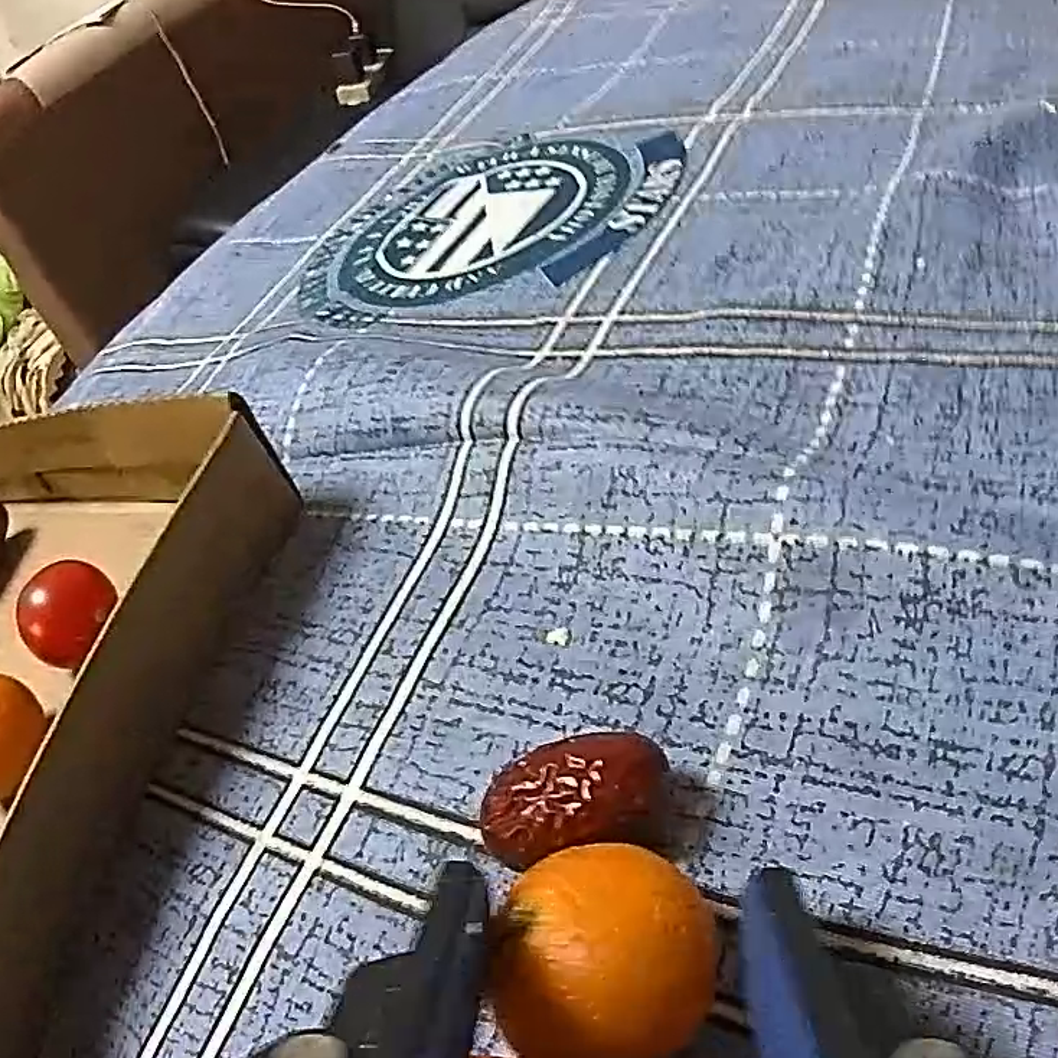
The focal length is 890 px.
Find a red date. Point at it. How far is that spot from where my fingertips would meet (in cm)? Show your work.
Where the fingertips would meet: at (615, 903), depth ≈ 12.9 cm
Red date: at (572, 793), depth ≈ 13.8 cm
Ahead = object depth − fingertip depth = 13.8 − 12.9 = 0.9 cm
Right of the fingertips ≈ -0.7 cm
Down from the fingertips ≈ -1.6 cm
Distance = √(ahead² + right² + down²) = √(0.9² + (-0.7)² + (-1.6)²) = 2.0 cm
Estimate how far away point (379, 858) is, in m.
0.161
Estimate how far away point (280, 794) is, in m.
0.177
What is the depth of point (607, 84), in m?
0.357
